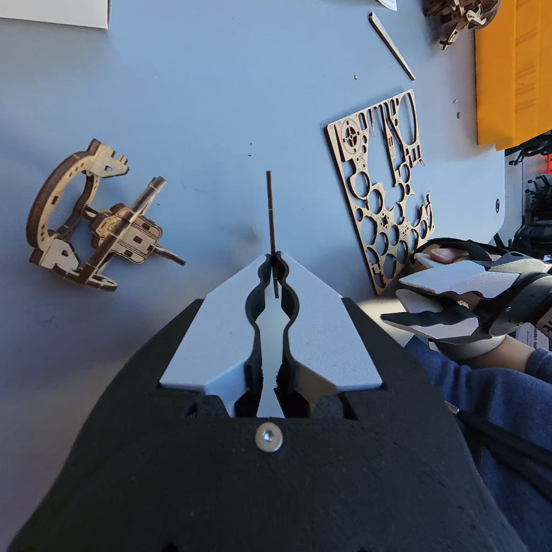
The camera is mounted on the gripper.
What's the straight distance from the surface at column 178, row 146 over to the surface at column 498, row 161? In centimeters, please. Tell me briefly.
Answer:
~73.9 cm
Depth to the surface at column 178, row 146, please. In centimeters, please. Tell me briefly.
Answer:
It's about 13.2 cm away.
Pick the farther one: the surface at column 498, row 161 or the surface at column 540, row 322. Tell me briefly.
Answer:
The surface at column 498, row 161 is more distant.
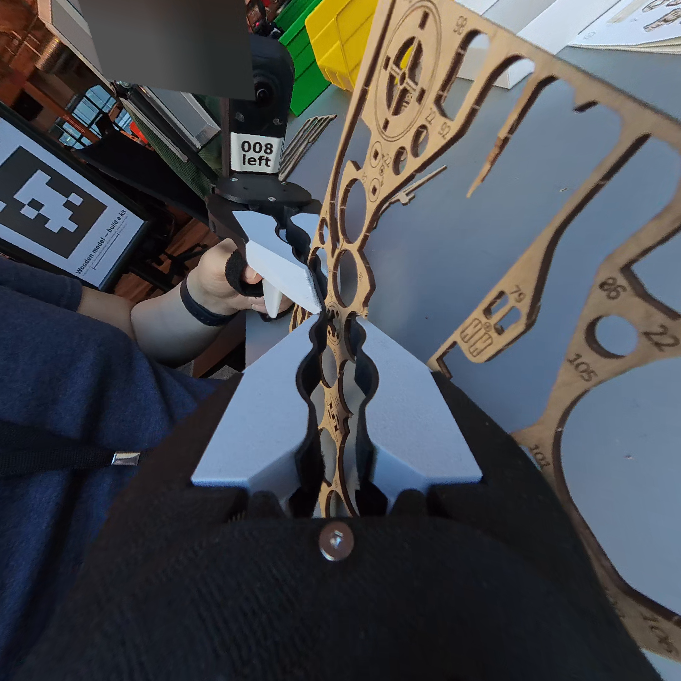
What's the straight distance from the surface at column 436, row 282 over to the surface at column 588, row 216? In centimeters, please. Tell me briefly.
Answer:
~8.7 cm
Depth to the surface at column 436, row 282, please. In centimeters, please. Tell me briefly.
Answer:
It's about 20.0 cm away.
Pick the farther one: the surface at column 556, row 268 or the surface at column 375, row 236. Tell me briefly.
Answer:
The surface at column 375, row 236 is more distant.
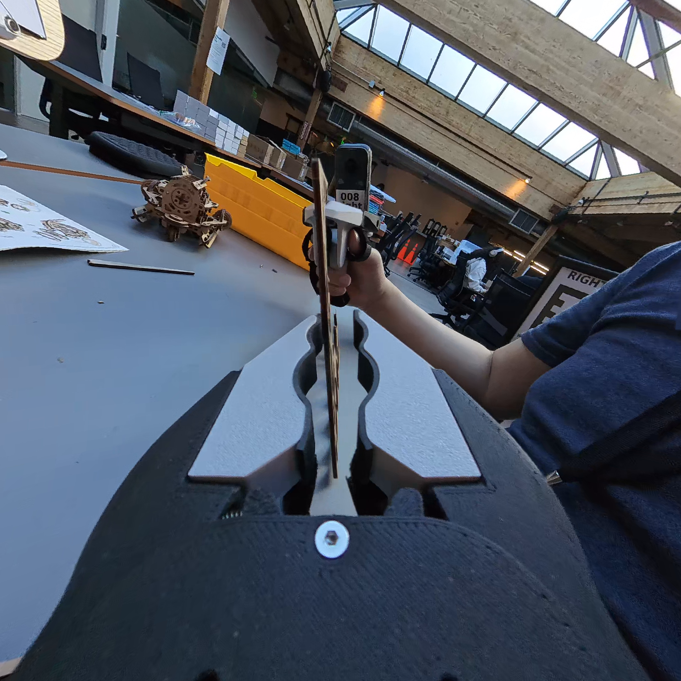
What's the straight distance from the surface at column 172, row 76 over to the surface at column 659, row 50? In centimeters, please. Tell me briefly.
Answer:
~717.7 cm
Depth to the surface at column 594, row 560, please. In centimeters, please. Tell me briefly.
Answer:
It's about 17.7 cm away.
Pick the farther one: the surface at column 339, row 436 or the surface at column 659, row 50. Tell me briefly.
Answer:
The surface at column 659, row 50 is more distant.
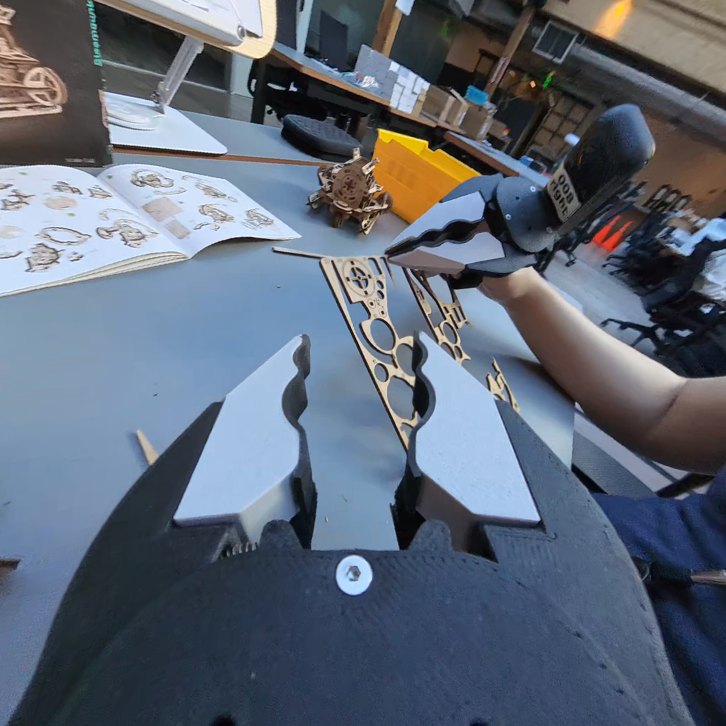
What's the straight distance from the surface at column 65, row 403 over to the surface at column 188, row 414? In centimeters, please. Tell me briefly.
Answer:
~5.7 cm
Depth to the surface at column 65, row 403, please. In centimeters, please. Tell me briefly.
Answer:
It's about 15.9 cm away.
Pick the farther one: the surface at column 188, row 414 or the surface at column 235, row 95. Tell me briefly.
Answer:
The surface at column 235, row 95 is more distant.
